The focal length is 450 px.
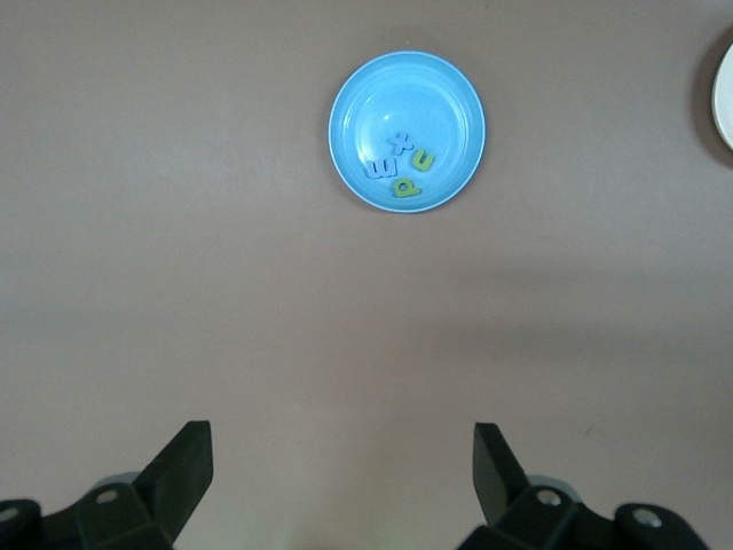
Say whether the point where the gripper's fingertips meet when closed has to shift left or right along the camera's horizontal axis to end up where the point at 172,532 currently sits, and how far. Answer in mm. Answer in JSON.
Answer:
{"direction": "left", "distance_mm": 45}

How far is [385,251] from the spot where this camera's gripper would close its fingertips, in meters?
0.46

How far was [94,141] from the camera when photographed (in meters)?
0.60

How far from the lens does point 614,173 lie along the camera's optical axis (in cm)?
59.2

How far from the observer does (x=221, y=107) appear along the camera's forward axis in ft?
1.93

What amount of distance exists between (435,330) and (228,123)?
0.40 metres

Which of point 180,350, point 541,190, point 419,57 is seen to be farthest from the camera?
point 180,350

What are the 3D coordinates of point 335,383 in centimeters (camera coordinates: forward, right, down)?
(64.6, -5.1, 15.0)

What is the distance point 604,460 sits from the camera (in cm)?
65.7

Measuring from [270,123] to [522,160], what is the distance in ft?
1.12

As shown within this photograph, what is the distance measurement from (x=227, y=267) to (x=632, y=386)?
1.989ft

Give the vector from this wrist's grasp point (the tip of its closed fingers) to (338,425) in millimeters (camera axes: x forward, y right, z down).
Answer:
(492, -37, 154)

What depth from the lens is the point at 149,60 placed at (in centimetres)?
58.2

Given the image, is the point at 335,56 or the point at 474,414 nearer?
the point at 335,56

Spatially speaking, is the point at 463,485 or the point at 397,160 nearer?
the point at 397,160

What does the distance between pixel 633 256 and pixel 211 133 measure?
60.1cm

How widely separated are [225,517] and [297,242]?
445 mm

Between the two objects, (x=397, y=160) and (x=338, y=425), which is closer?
(x=397, y=160)

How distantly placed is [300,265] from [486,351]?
290mm

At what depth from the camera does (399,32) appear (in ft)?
1.87

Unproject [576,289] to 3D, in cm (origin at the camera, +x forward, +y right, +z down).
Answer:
(61.8, 28.8, 1.3)

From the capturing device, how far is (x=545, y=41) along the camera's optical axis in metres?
0.57

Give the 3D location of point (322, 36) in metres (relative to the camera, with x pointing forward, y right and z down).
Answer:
(0.573, -0.062, -0.317)

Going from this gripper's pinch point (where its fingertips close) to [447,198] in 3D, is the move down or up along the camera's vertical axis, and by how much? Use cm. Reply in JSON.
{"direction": "up", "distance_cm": 16.7}

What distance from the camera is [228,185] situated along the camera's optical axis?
1.985 feet

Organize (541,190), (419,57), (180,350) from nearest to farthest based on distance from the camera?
(419,57) → (541,190) → (180,350)

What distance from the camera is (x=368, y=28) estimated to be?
0.57m
